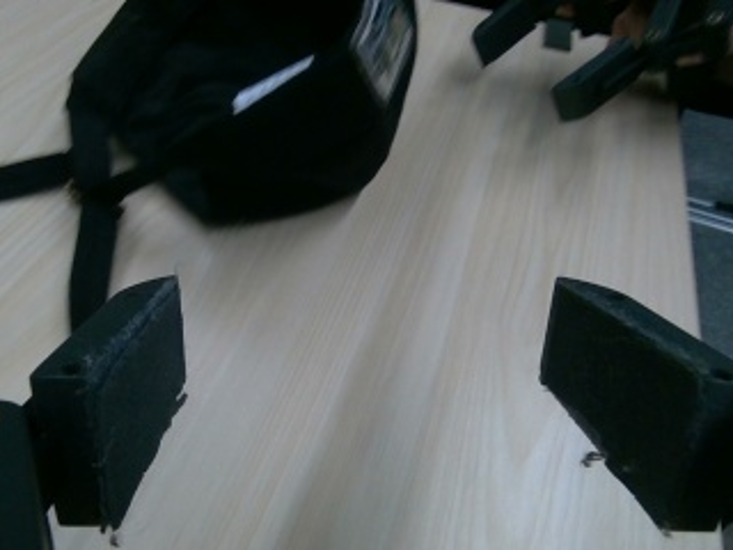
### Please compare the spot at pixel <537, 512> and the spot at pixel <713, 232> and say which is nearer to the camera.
The spot at pixel <537, 512>.

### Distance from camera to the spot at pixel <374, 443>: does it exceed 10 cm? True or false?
True.

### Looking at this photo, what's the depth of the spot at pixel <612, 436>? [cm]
8.4 cm.

